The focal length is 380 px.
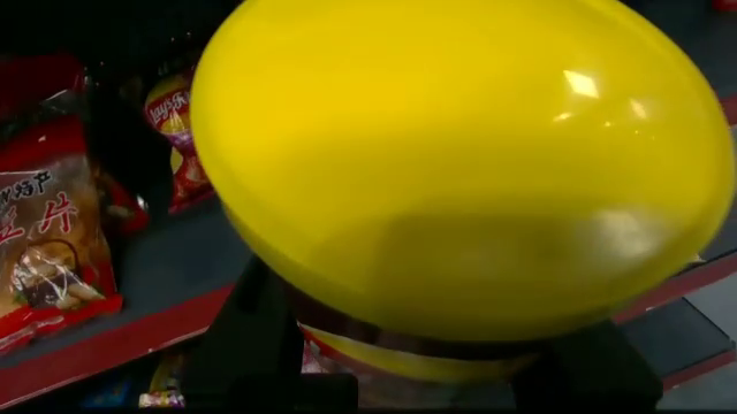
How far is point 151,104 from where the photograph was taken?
48.3 cm

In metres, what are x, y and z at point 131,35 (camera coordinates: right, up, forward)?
(-0.323, 0.241, 0.500)

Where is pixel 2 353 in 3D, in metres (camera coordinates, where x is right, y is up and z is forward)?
(-0.392, -0.148, 0.397)

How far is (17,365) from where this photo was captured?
38.8 centimetres

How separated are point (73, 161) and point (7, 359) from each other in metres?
0.228

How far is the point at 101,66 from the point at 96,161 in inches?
5.20

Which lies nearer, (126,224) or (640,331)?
(126,224)

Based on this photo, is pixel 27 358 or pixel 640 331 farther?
pixel 640 331

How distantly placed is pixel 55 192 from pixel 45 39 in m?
0.210

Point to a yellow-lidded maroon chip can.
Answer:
(462, 161)

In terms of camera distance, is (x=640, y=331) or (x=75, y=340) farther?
(x=640, y=331)

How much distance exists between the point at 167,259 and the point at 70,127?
8.54 inches

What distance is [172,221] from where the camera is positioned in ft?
1.677

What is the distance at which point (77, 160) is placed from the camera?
464 mm

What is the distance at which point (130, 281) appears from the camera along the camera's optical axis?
0.433m

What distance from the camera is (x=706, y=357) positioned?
3.220ft

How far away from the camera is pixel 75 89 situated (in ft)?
1.640

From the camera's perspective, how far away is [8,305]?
0.394 metres
